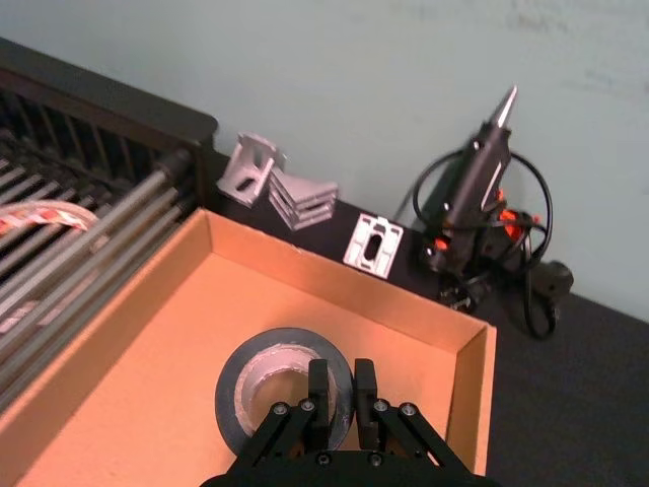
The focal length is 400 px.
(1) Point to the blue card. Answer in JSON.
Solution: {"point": null}
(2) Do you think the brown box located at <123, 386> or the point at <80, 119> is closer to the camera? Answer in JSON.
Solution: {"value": "brown box located at <123, 386>"}
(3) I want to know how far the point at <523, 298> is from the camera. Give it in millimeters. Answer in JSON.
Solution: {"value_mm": 284}
